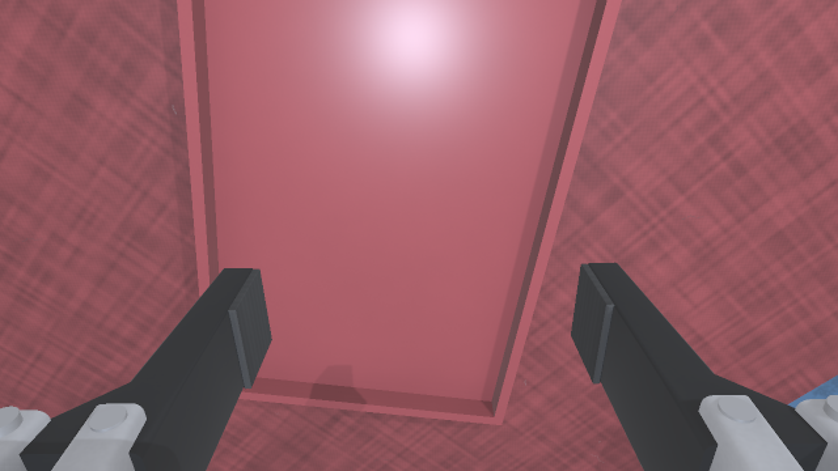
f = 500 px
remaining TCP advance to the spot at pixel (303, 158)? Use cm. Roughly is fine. 9 cm
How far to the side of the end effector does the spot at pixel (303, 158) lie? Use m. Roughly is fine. 0.05 m left
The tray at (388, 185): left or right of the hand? Left
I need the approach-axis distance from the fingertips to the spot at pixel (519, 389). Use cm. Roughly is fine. 10 cm
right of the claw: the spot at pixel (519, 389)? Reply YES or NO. YES
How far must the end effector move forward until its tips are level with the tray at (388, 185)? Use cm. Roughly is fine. 9 cm
